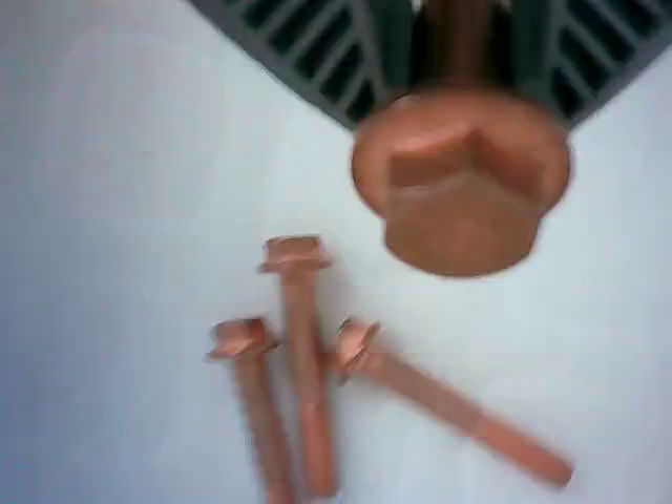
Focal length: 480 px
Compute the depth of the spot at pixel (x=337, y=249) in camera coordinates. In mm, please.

281 millimetres.

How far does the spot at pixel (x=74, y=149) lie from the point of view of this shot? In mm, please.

267 millimetres.

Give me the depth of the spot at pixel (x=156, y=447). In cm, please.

27.9 centimetres.

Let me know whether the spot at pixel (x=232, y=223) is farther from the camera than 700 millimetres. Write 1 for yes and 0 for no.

0

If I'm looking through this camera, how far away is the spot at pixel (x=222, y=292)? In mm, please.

279 millimetres.

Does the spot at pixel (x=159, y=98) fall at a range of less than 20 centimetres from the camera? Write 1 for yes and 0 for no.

0

